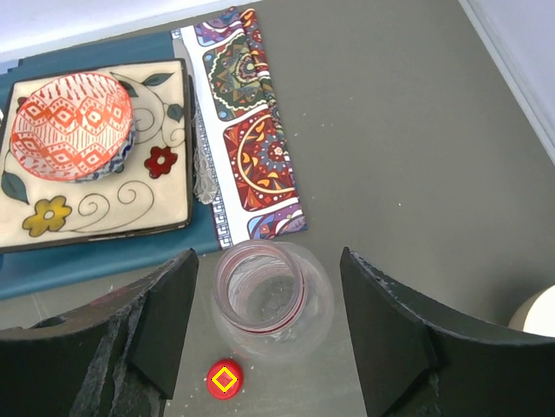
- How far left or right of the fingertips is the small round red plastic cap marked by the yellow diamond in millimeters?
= left 42
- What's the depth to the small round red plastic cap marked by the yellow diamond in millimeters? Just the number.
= 295
